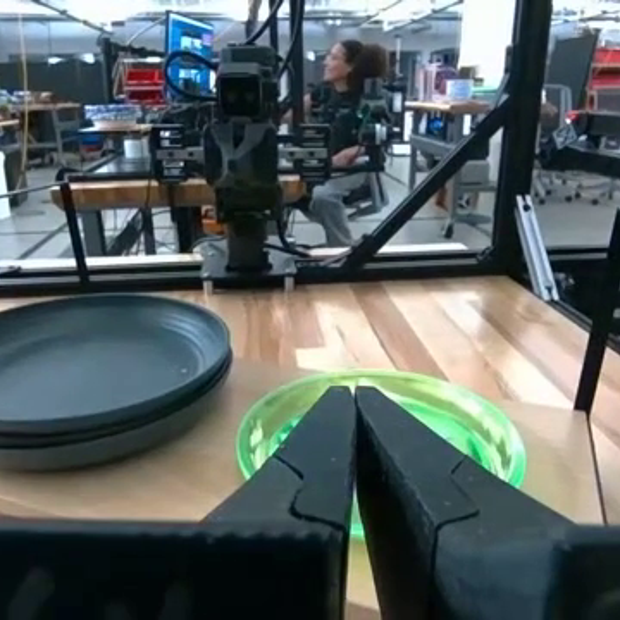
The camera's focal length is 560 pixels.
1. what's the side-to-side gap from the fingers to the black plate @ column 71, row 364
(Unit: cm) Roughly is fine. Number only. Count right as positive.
-20
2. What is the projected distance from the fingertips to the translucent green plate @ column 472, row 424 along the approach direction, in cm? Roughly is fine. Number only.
21
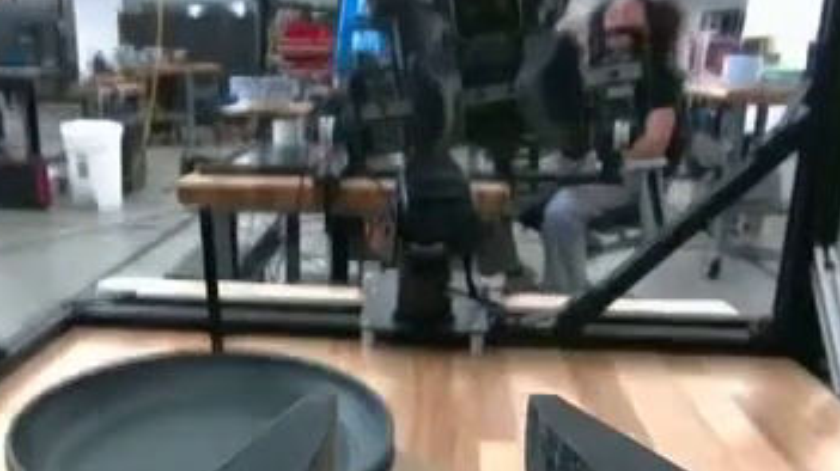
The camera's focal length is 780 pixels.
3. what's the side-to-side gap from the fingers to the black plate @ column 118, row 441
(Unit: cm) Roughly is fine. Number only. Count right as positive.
-16
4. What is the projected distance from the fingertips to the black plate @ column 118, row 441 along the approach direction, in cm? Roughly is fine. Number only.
31
